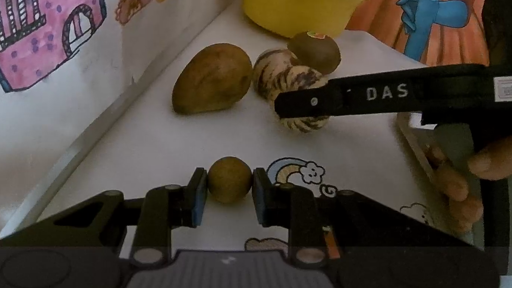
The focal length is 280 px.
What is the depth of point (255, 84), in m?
0.26
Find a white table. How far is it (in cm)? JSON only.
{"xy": [137, 147], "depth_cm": 18.3}
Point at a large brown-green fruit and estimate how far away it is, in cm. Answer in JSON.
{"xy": [213, 78], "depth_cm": 20.3}
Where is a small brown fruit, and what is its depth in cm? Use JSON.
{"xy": [230, 180], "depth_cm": 14.3}
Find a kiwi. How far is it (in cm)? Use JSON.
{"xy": [316, 51], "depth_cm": 29.0}
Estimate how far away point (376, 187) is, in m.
0.19
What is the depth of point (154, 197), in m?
0.10
